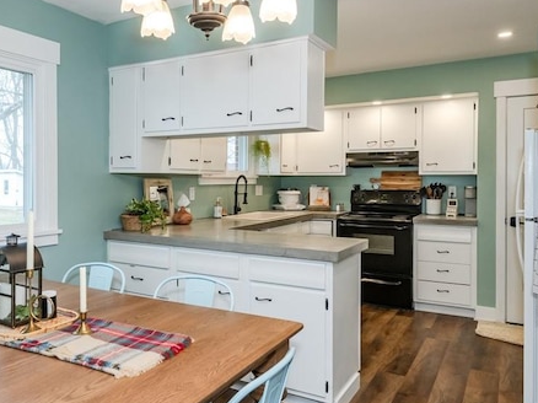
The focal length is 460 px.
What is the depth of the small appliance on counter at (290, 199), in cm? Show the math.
Opposite edges: (274, 205), (305, 206)
True span ≈ 37.2 cm
Apparent span = √((305 − 274)² + (206 − 205)²) = 31 px
Distance = focal length × true span ÷ apparent span = 460 × 37.2 ÷ 31 = 552.0 cm
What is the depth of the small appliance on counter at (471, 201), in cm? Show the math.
Opposite edges: (470, 185), (470, 216)
True span ≈ 31.7 cm
Apparent span = 216 − 185 = 31 px
Distance = focal length × true span ÷ apparent span = 460 × 31.7 ÷ 31 = 470.4 cm
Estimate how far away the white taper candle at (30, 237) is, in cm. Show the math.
Opposite edges: (30, 210), (30, 271)
True span ≈ 21.1 cm
Apparent span = 271 − 210 = 61 px
Distance = focal length × true span ÷ apparent span = 460 × 21.1 ÷ 61 = 159.1 cm
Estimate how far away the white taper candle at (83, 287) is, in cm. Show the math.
Opposite edges: (83, 266), (83, 313)
True span ≈ 15.9 cm
Apparent span = 313 − 266 = 47 px
Distance = focal length × true span ÷ apparent span = 460 × 15.9 ÷ 47 = 155.6 cm
